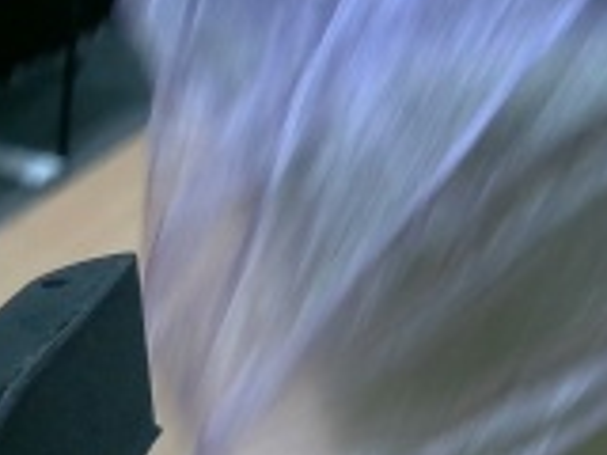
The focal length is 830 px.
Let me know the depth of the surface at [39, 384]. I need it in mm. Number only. 77
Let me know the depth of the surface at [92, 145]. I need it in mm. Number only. 2070
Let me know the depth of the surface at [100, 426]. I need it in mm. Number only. 89
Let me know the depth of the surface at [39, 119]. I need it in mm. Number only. 2242
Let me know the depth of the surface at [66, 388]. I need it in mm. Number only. 82
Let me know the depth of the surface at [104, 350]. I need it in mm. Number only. 90
